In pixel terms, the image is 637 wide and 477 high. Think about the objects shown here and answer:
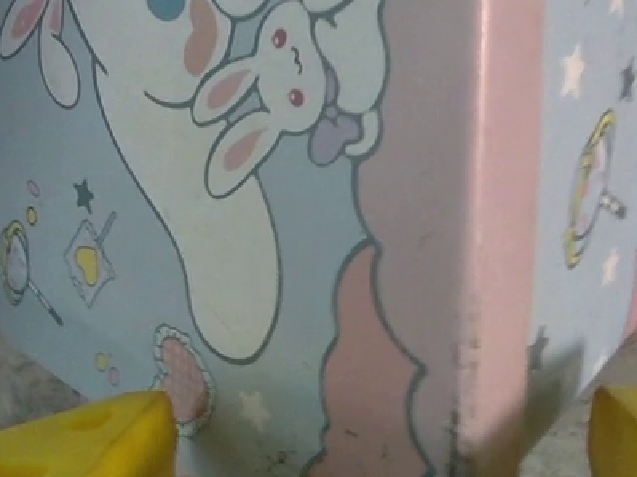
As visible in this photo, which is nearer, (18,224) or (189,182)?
(189,182)

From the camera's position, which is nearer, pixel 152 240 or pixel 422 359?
pixel 422 359

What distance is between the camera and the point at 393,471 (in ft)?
0.25

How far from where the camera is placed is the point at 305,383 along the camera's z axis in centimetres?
8.2

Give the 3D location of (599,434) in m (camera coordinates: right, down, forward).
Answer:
(0.040, 0.028, 0.089)

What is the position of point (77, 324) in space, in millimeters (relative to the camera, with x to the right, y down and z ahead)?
(-45, 16, 123)

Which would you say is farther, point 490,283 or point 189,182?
point 189,182

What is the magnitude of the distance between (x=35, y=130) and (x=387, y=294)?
7.8cm

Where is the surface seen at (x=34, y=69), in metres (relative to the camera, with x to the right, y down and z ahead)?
(-0.049, -0.029, 0.109)

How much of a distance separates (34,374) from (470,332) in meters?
0.35

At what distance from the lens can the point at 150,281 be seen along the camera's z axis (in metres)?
0.10

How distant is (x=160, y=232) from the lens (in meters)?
0.10

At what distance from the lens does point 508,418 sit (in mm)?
75

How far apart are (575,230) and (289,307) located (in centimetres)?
3.8

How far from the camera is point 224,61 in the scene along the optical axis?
77 millimetres

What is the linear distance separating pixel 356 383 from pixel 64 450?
0.04 m

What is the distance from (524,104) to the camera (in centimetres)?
6.3

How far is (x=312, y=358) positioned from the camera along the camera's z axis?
0.08 meters

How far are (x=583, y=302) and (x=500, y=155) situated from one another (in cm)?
3.7

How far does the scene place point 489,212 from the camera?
0.06 meters

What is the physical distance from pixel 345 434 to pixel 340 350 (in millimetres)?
12

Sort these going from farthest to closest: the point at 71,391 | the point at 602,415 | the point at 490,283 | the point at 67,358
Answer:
the point at 71,391 > the point at 67,358 > the point at 602,415 > the point at 490,283

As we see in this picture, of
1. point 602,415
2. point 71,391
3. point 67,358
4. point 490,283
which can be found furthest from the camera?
point 71,391
